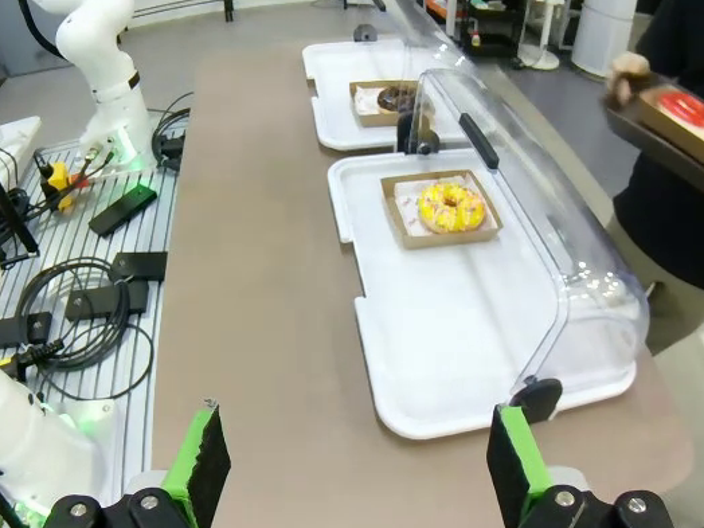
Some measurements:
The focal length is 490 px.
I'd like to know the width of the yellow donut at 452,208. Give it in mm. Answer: 92mm
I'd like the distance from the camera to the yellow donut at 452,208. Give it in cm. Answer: 65cm
